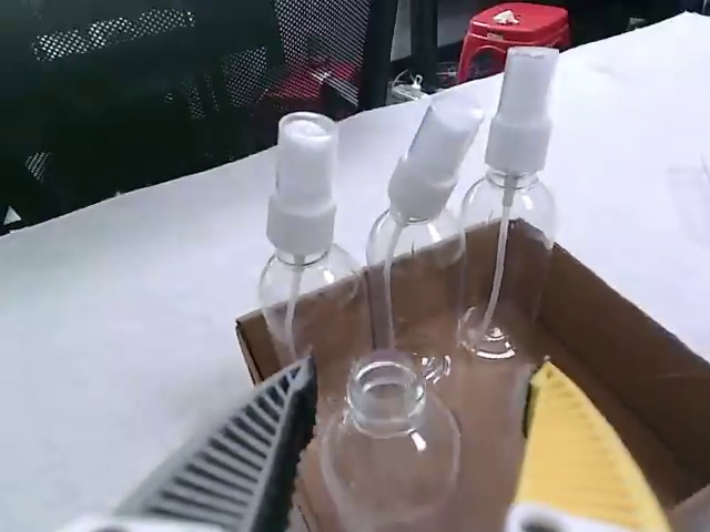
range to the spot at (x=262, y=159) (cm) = 41.2
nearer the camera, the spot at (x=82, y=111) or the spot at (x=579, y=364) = spot at (x=579, y=364)
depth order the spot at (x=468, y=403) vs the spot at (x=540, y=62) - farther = spot at (x=468, y=403)
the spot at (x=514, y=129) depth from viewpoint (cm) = 18.2
